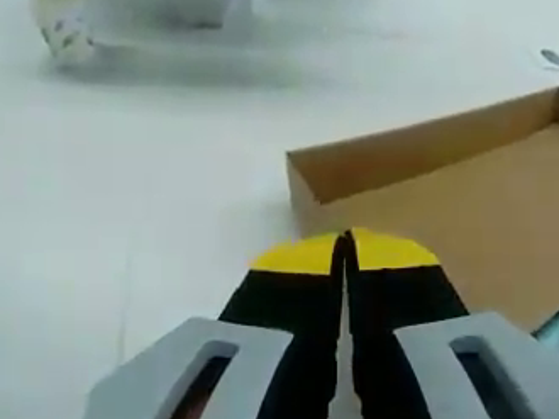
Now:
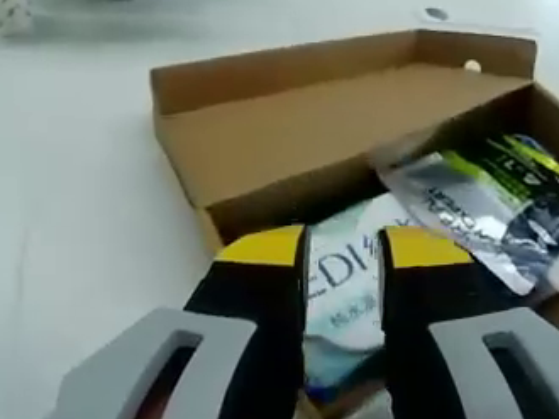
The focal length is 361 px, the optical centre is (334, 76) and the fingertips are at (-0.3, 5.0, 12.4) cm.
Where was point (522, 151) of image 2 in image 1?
out of view
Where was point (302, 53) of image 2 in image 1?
[461, 124]
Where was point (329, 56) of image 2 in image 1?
[484, 126]
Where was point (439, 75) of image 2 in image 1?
out of view
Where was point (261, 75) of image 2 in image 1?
[417, 153]
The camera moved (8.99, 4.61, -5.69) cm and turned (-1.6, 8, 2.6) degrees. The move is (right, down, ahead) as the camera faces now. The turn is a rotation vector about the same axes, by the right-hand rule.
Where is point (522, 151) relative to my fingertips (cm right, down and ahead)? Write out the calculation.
Same point in image 1: out of view, so can't triangulate
Depth ≈ 27.2 cm
Right of the camera ≈ 16.0 cm
Down from the camera ≈ 6.4 cm
From the fingertips = (right, down, depth) - fingertips = (16.0, 6.4, 27.2) - (-0.3, 5.0, 12.4) = (16.3, 1.4, 14.8) cm
Between the fingers? no
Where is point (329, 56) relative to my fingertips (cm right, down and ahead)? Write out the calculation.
Same point in image 1: (484, 126)
Lens distortion: too large to triangulate
Depth ≈ 35.0 cm
Right of the camera = (x - centre x) · depth / focal length = (329 - 334) · 35.0 / 361 = -0.5 cm
Down from the camera = (y - centre y) · depth / focal length = (56 - 76) · 35.0 / 361 = -1.9 cm
From the fingertips = (right, down, depth) - fingertips = (-0.5, -1.9, 35.0) - (-0.3, 5.0, 12.4) = (-0.2, -6.9, 22.6) cm
Between the fingers? no
